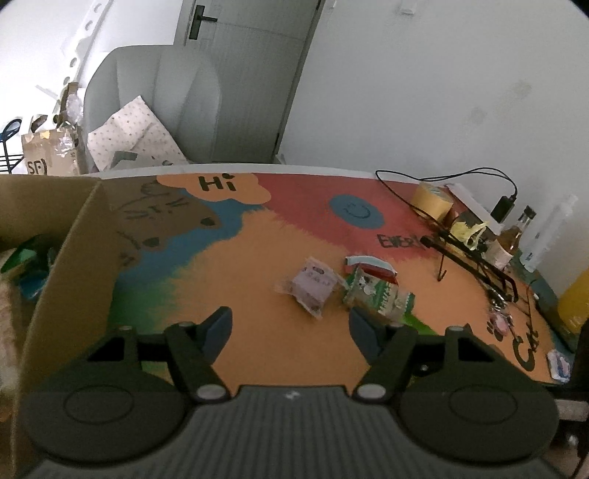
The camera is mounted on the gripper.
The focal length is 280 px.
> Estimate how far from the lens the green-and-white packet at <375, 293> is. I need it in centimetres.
~27.1cm
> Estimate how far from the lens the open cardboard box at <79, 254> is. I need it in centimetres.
~12.9cm
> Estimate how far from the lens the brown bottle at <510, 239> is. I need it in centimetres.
~39.7cm
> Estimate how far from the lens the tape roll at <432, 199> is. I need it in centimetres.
~46.8cm
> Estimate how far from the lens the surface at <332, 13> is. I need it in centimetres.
~124.0cm
